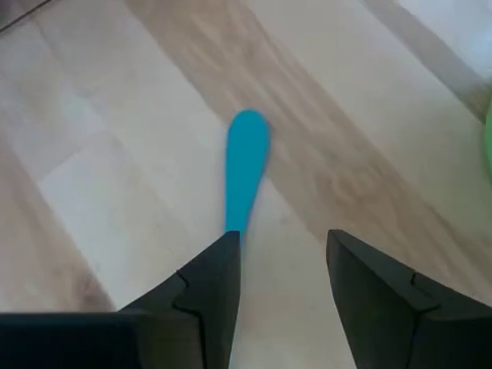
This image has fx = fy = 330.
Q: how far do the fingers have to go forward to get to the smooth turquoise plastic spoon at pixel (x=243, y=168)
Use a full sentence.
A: The forward distance from the fingertips along the tool axis to the smooth turquoise plastic spoon at pixel (x=243, y=168) is 4.8 centimetres.
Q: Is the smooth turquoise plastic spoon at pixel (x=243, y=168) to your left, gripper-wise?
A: yes
